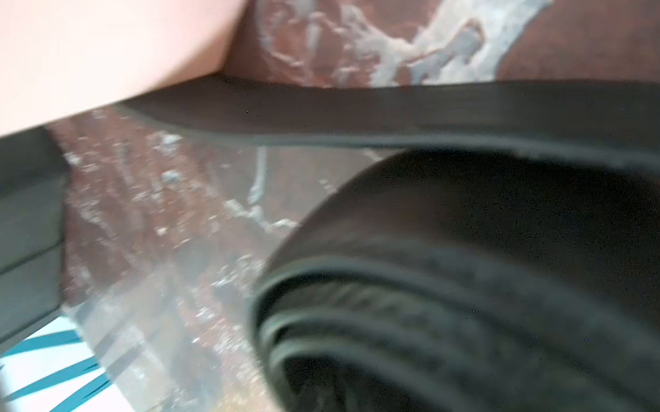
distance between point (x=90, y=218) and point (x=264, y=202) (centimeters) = 21.2
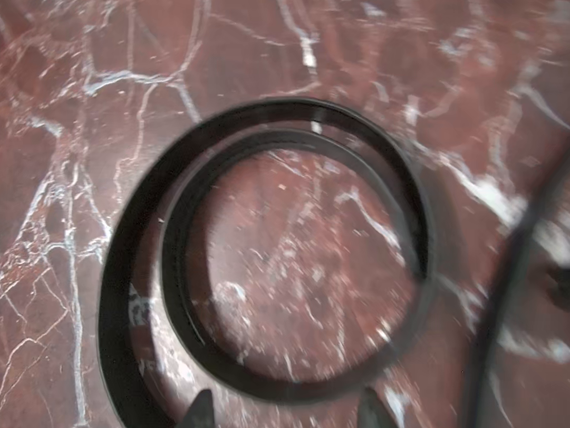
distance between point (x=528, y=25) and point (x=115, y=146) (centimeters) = 31.5
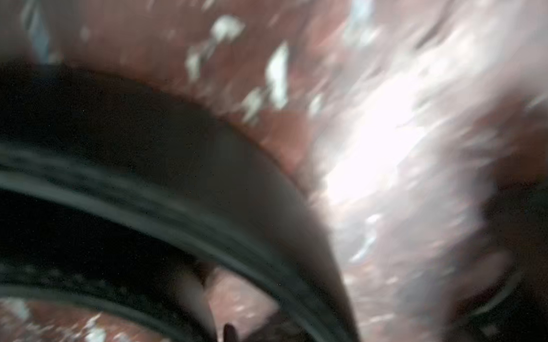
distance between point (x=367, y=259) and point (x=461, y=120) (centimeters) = 4.2
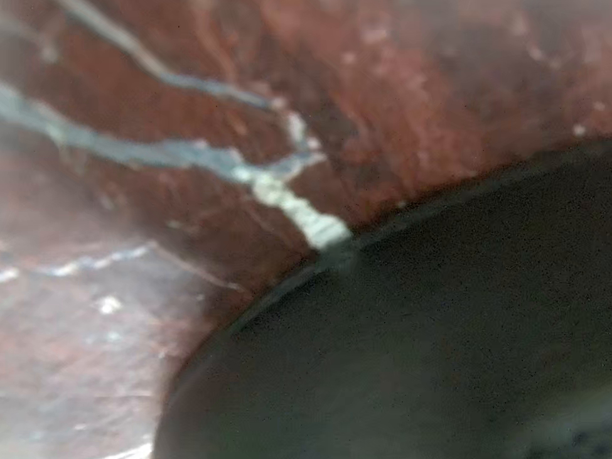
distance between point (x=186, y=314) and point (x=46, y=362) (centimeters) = 2.5
